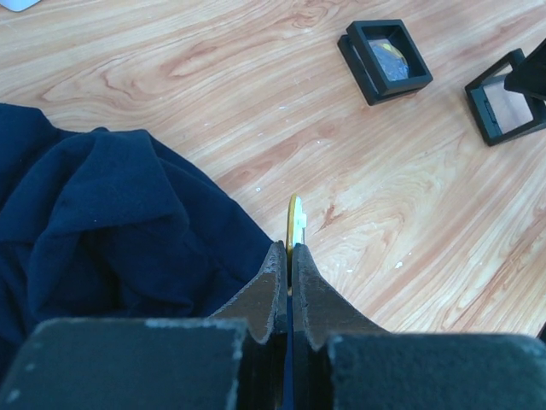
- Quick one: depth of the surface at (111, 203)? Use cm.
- 15 cm.
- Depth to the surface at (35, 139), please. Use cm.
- 21 cm.
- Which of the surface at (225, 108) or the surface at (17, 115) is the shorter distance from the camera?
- The surface at (17, 115).
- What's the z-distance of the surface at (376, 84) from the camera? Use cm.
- 32 cm.
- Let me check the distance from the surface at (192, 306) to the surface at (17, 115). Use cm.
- 14 cm.
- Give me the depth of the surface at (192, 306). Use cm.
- 21 cm.
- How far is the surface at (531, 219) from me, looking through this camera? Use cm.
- 36 cm.
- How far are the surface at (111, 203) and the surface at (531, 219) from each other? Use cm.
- 39 cm.
